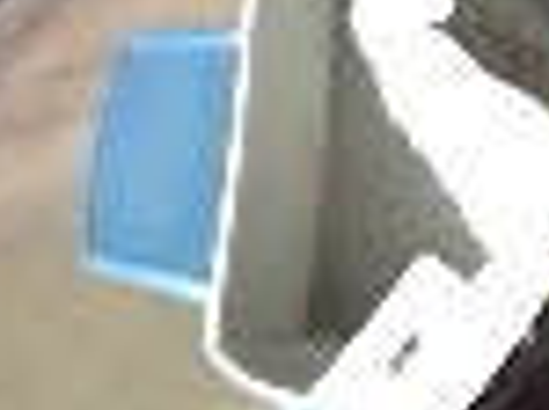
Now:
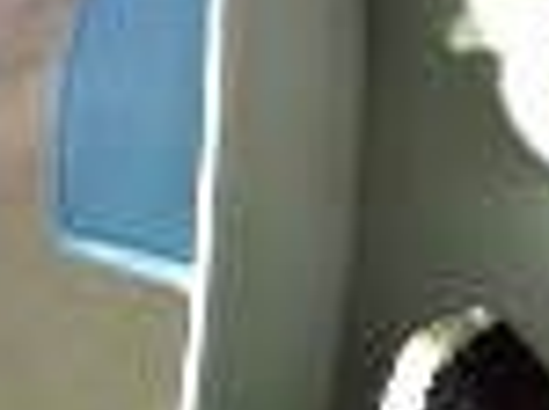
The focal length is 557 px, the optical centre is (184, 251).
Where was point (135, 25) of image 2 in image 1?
[162, 84]
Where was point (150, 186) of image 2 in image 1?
[168, 215]
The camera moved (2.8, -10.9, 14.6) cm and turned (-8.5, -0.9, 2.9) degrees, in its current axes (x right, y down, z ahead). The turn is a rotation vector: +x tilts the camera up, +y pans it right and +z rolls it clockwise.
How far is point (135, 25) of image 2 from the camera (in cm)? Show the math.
In image 1: (162, 84)
Lens distortion: too large to triangulate
Depth ≈ 78.4 cm
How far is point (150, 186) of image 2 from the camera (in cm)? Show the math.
In image 1: (168, 215)
Lens distortion: small
Without the rotation = (168, 215) rotated by (8.5, 0.9, -2.9) degrees = (173, 131)
Shift in y = 131 - 186 = -55 px
Pixels from centre = 131 - 251 = -120 px
Depth = (focal length · move down - pixels from centre · move ahead) / shift = (557 · (-10.9) - (-120) · 14.6) / (-55) = (-6071.3 - (-1752)) / (-55) = -4319.3 / (-55) = 78.5 cm
